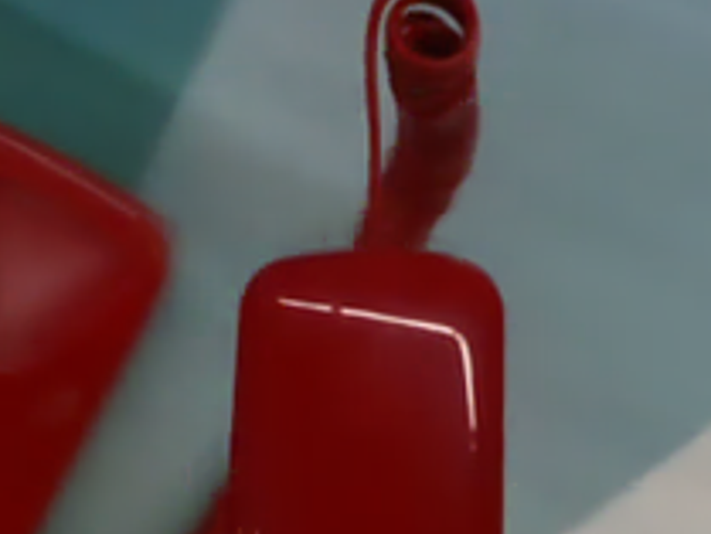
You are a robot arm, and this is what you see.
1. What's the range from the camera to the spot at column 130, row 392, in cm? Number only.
34.9
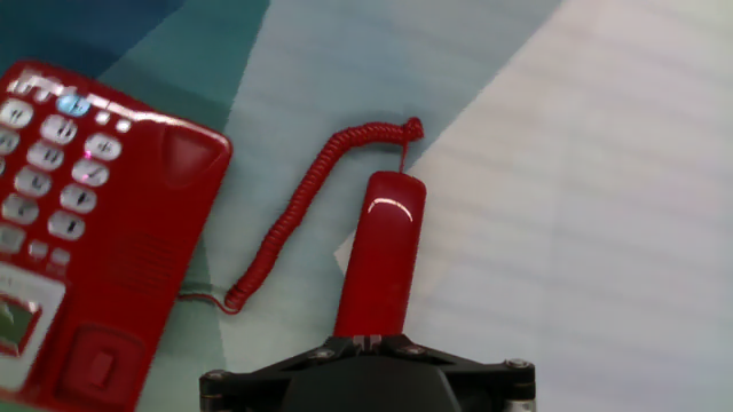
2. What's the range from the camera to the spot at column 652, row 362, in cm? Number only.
43.3
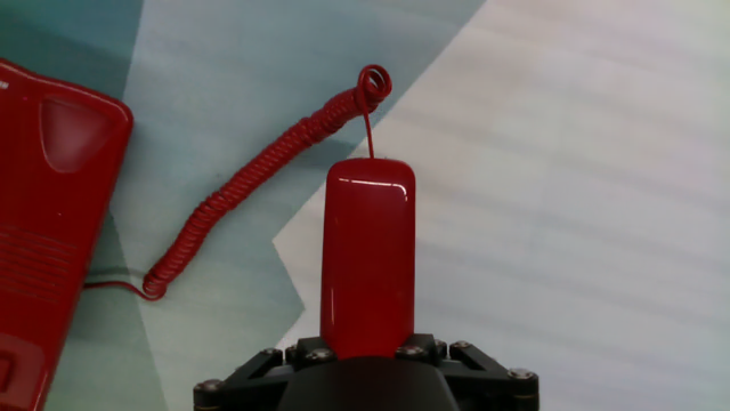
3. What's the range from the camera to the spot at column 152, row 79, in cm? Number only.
31.4
